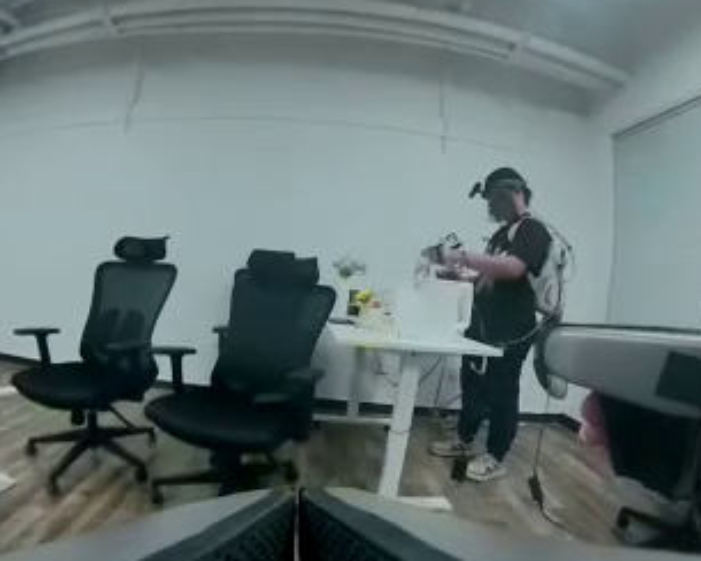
depth check: the spot at 60,293 vs the spot at 136,513, which is farther
Answer:
The more distant is the spot at 60,293.
Distance of the spot at 198,237 from camera < 2 meters?
Answer:
No.
Compare the depth of the spot at 345,104 and the spot at 428,40. Which is farther?
Answer:
The spot at 345,104 is the more distant one.
